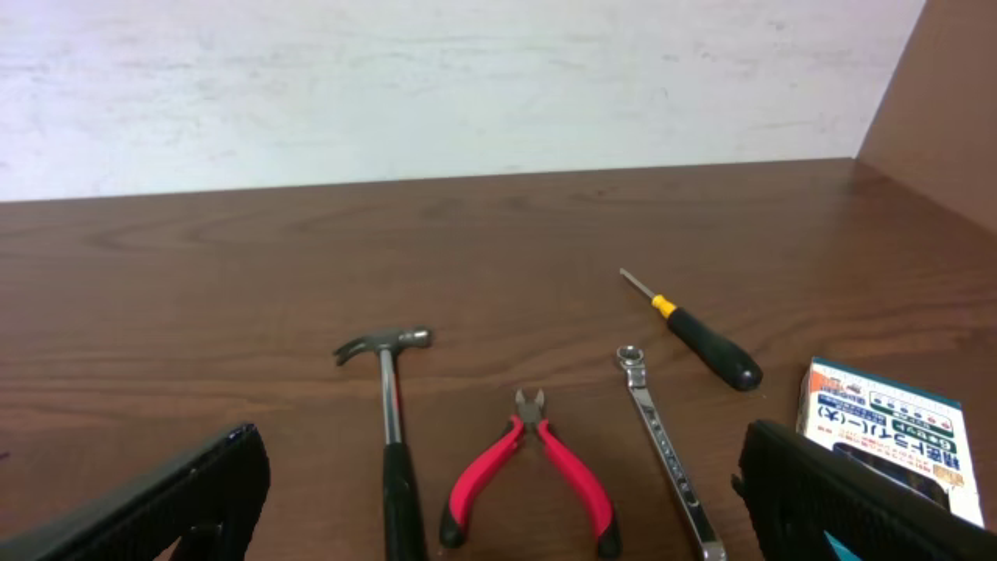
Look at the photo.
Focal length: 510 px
1. Does the silver wrench appear on the left or right relative to the tool tip?
right
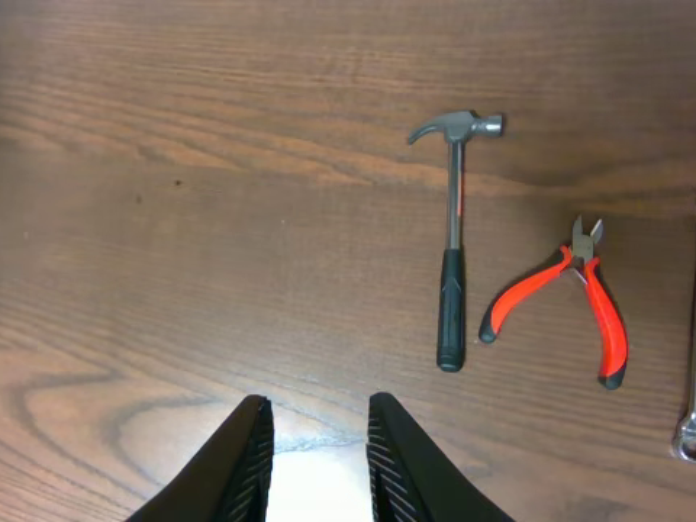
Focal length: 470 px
2. Does the silver wrench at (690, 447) appear on the left or right relative to the tool tip?
right
